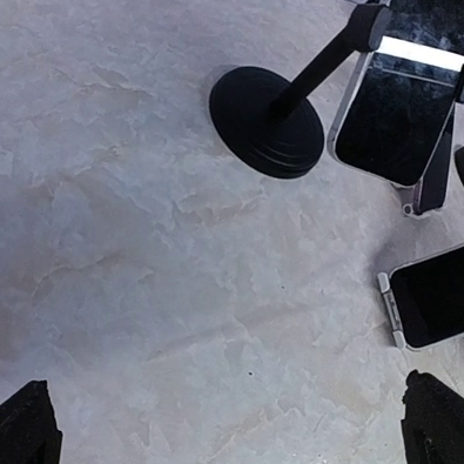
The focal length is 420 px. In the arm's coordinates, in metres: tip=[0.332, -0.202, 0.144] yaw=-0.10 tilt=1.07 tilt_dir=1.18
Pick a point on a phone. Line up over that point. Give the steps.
Phone: at (399, 99)
Going straight down, the gripper lands at: (108, 413)
Offset right in the picture ≈ 0.100 m
Offset up in the picture ≈ 0.143 m
Picture right, in the arm's axes = (cos(yaw), sin(yaw)) = (cos(-0.10), sin(-0.10)) = (0.995, -0.100)
Picture up, in the arm's axes = (-sin(yaw), cos(yaw)) = (0.100, 0.995)
Move = offset right * picture right + offset up * picture up = 0.100 * (0.995, -0.100) + 0.143 * (0.100, 0.995) = (0.114, 0.132) m
Target = tip + move = (0.332, -0.202) + (0.114, 0.132) = (0.446, -0.070) m
Distance to move = sqrt(0.114^2 + 0.132^2) = 0.174 m
Already lined up (within 0.02 m)? 0.174 >= 0.02, so no
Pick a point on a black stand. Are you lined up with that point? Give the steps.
Black stand: at (266, 120)
Going straight down, the gripper lands at: (108, 413)
Offset right in the picture ≈ 0.104 m
Offset up in the picture ≈ 0.229 m
Picture right, in the arm's axes = (cos(yaw), sin(yaw)) = (cos(-0.10), sin(-0.10)) = (0.995, -0.100)
Picture up, in the arm's axes = (-sin(yaw), cos(yaw)) = (0.100, 0.995)
Move = offset right * picture right + offset up * picture up = 0.104 * (0.995, -0.100) + 0.229 * (0.100, 0.995) = (0.126, 0.217) m
Target = tip + move = (0.332, -0.202) + (0.126, 0.217) = (0.458, 0.015) m
Distance to move = sqrt(0.126^2 + 0.217^2) = 0.251 m
Lined up (within 0.02 m)? 0.251 >= 0.02, so no
